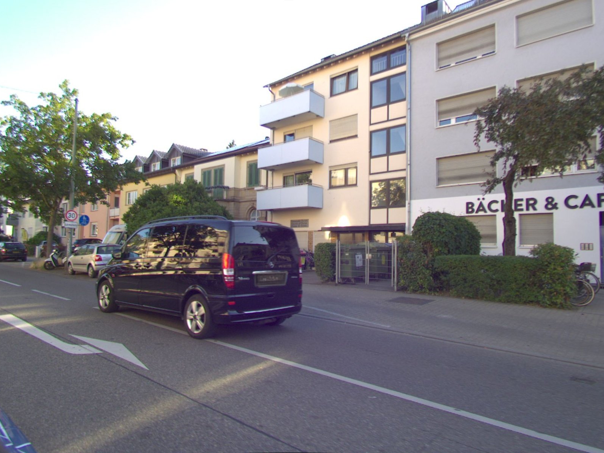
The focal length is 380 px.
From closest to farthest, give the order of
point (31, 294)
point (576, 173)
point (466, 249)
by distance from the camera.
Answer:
point (31, 294), point (466, 249), point (576, 173)

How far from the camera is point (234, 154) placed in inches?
1070

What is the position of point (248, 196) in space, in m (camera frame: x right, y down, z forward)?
(-3.87, -2.08, 27.00)

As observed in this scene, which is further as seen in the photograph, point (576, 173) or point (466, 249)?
point (576, 173)

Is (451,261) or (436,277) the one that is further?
(436,277)

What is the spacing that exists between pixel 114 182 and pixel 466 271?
20.9m

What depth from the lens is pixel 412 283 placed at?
38.4 feet

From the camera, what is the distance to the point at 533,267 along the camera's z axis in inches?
372

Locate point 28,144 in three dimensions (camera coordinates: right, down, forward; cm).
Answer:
(-1529, -444, 2061)

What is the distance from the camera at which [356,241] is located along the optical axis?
12695 mm

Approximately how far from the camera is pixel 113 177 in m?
21.4

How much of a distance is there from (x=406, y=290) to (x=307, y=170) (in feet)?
43.4

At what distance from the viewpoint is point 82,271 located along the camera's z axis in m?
16.5

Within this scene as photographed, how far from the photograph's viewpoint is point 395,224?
1982 centimetres

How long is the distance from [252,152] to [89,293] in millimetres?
16644

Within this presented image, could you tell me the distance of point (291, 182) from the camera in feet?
81.9

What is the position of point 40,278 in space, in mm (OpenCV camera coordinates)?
(-11559, 2217, 16355)

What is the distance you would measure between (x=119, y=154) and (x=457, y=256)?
2075 centimetres

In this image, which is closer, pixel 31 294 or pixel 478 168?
pixel 31 294

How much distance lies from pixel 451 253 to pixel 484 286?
72.0 inches

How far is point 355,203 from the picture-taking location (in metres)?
21.3

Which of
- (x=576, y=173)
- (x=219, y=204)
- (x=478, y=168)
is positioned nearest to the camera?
(x=576, y=173)

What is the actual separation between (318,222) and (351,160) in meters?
4.11
